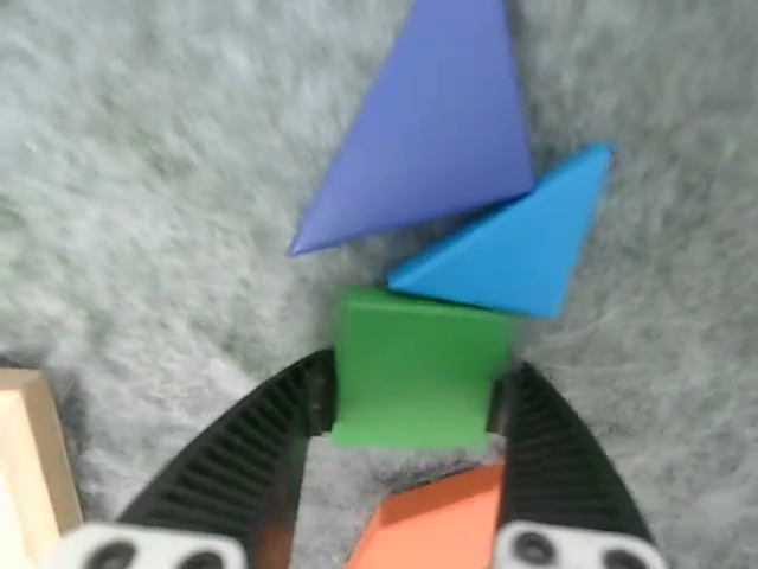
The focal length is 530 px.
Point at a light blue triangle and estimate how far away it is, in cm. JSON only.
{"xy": [515, 243], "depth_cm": 10.3}
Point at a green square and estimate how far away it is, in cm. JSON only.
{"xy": [415, 344], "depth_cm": 11.0}
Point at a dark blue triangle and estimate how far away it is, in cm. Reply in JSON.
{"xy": [432, 132], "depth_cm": 9.5}
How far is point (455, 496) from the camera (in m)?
0.126
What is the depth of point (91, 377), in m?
0.122
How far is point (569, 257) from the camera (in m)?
0.104
